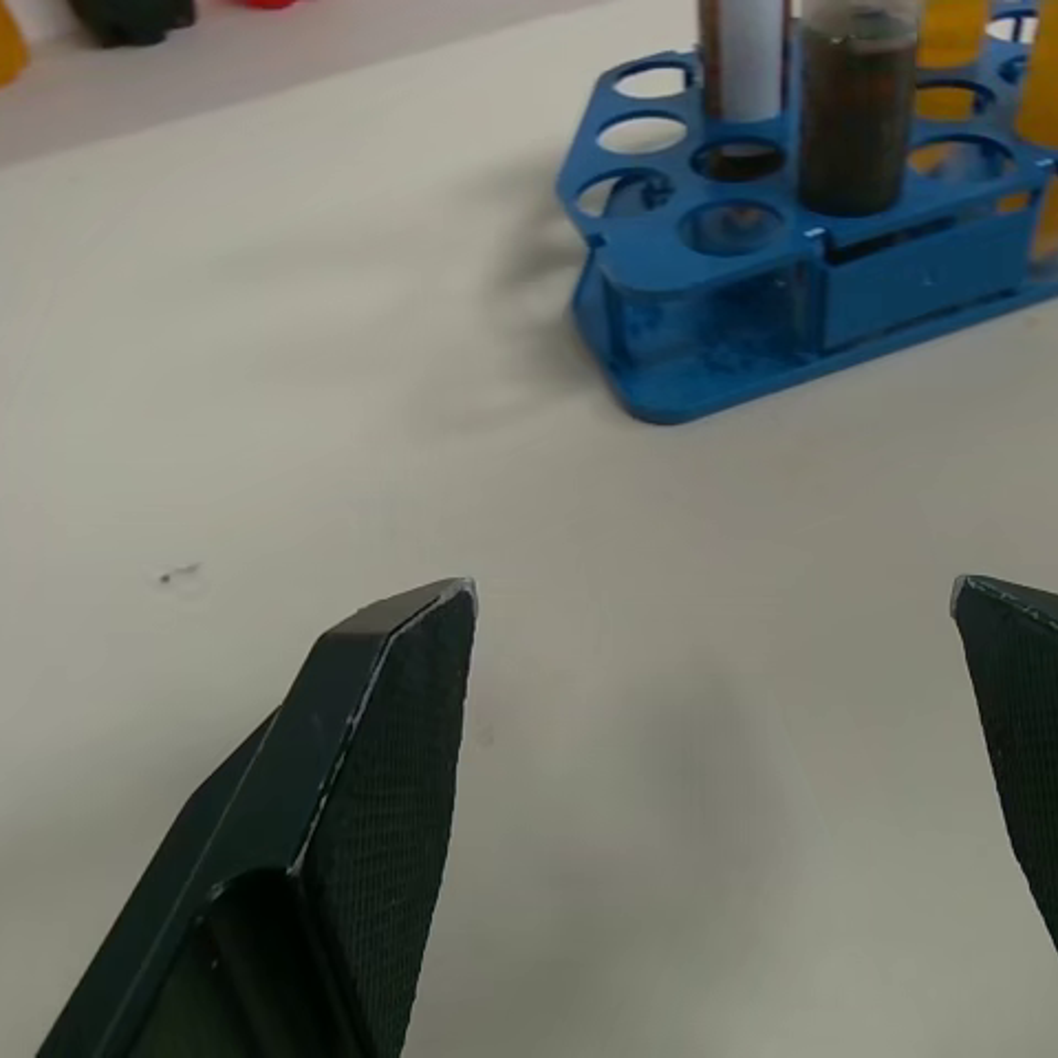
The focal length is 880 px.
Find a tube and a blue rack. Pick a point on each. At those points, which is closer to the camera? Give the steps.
Tube: at (858, 42), depth ≈ 19.8 cm
Blue rack: at (746, 314), depth ≈ 26.3 cm
Compare the depths: 19.8 < 26.3
Closer: tube
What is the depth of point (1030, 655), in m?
0.085
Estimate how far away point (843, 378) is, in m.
0.249
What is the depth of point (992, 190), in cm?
22.8
